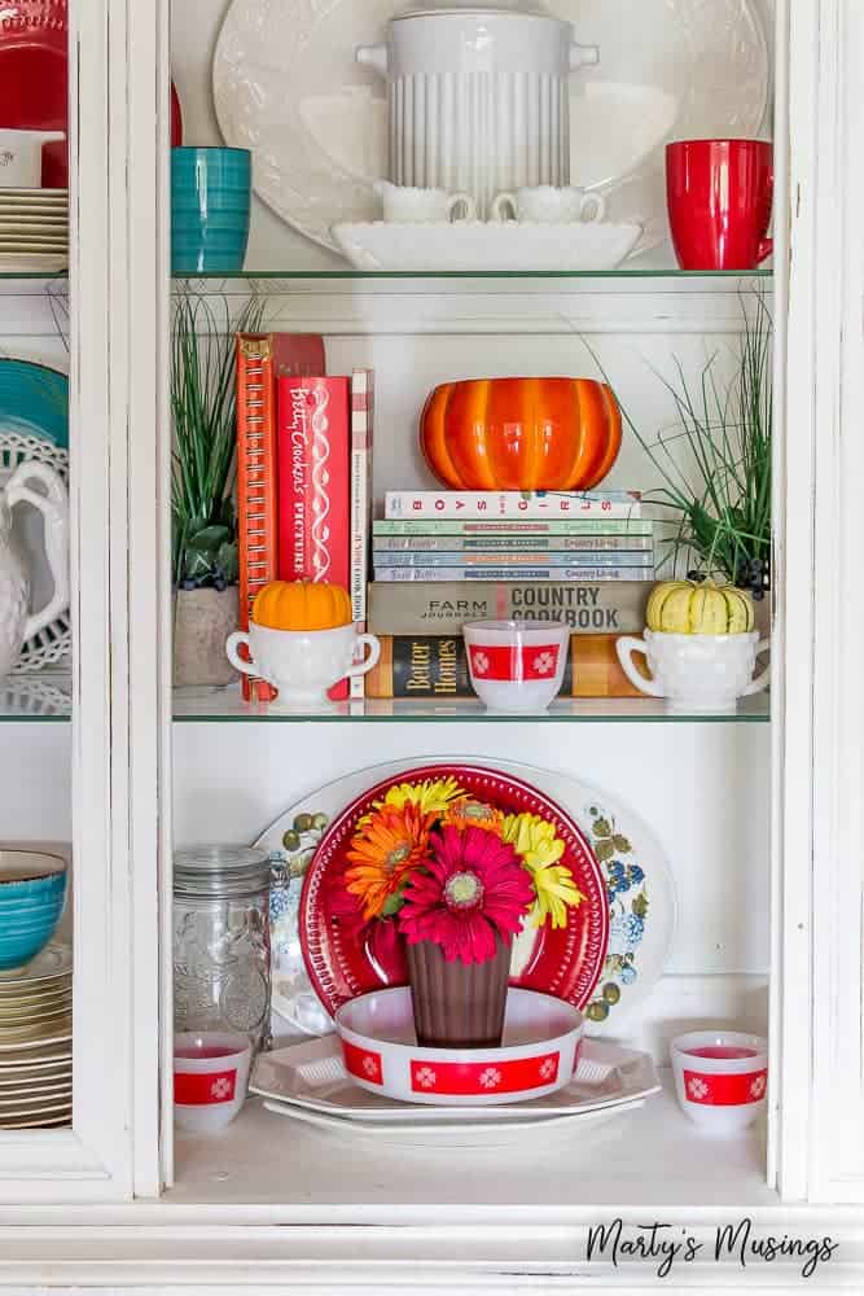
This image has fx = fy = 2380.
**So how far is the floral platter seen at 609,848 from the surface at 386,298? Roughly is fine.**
about 0.5 m

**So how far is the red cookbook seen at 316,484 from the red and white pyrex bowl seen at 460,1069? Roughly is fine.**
about 0.5 m

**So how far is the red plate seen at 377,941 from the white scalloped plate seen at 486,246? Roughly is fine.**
about 0.6 m

